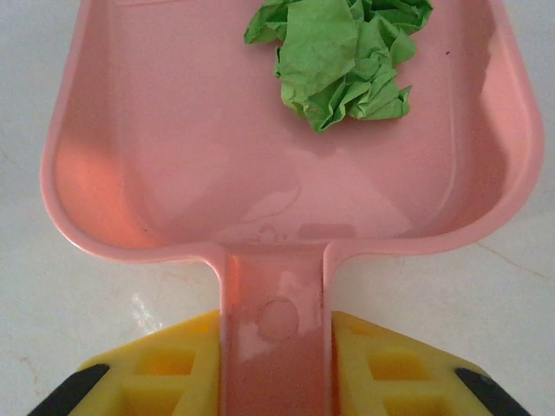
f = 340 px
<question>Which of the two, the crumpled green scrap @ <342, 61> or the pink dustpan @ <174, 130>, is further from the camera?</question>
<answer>pink dustpan</answer>
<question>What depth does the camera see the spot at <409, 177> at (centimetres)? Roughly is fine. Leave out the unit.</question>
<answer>11</answer>
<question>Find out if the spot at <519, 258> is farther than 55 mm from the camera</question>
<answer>Yep</answer>
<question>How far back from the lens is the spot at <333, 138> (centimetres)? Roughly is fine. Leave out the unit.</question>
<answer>12</answer>
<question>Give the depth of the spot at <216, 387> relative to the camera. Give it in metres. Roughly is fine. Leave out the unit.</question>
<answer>0.07</answer>
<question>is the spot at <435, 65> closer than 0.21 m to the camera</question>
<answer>Yep</answer>
